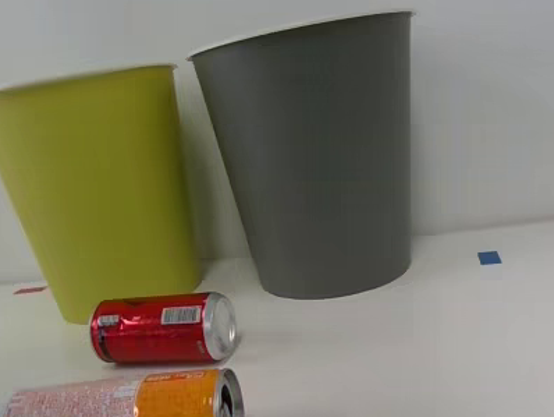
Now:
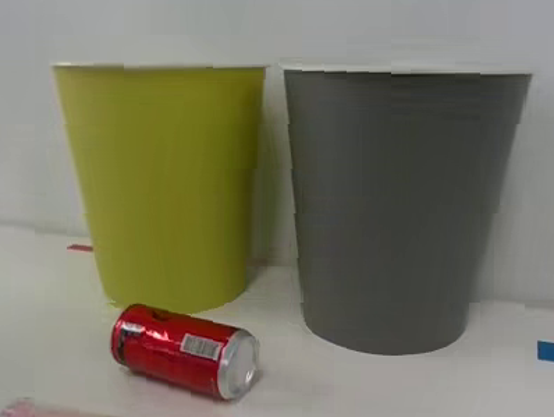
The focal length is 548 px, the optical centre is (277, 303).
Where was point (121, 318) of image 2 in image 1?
[95, 317]
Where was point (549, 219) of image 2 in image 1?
[456, 150]
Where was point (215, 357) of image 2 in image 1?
[197, 320]
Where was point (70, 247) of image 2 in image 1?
[16, 292]
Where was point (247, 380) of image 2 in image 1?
[230, 338]
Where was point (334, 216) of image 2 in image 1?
[271, 177]
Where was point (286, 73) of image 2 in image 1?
[193, 58]
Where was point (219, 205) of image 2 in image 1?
[159, 201]
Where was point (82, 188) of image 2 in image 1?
[22, 215]
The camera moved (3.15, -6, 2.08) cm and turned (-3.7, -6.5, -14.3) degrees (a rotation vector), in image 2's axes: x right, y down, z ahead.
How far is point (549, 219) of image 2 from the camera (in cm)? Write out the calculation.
In image 1: (456, 150)
Lens distortion: small
Without the rotation = (456, 150) rotated by (3.7, 6.5, 14.3) degrees = (571, 164)
Shift in y = 164 − 219 = -55 px
Pixels from centre = 164 − 303 = -139 px
Depth = (focal length × move down − pixels from centre × move ahead) ÷ shift = (548 × (-6) − (-139) × 2.08) ÷ (-55) = (-3288 − (-289.12)) ÷ (-55) = -2998.88 ÷ (-55) = 54.5 cm
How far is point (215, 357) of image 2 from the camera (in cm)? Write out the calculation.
In image 1: (197, 320)
Lens distortion: small
Without the rotation = (197, 320) rotated by (3.7, 6.5, 14.3) degrees = (262, 273)
Shift in y = 273 − 357 = -84 px
Pixels from centre = 273 − 303 = -30 px
Depth = (focal length × move down − pixels from centre × move ahead) ÷ shift = (548 × (-6) − (-30) × 2.08) ÷ (-84) = (-3288 − (-62.4)) ÷ (-84) = -3225.6 ÷ (-84) = 38.4 cm
